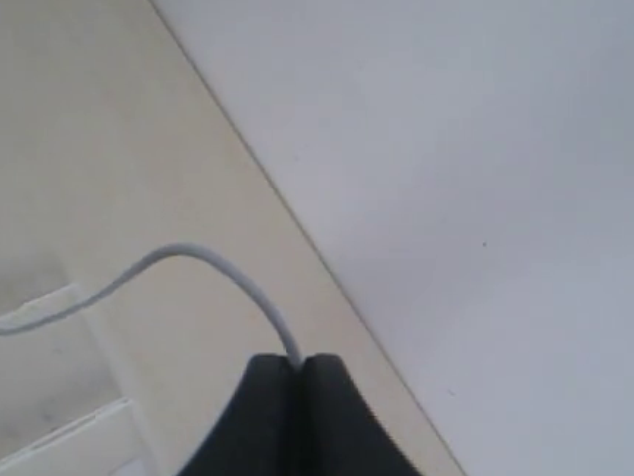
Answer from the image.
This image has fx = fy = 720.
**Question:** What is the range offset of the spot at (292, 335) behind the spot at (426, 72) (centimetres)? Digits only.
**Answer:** 9.7

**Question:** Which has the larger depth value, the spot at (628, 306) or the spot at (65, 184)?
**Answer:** spot at (65, 184)

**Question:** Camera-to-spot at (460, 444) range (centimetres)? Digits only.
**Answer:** 66.1

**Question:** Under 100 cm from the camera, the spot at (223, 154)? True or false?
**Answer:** True

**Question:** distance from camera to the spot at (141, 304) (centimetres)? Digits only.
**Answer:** 57.6

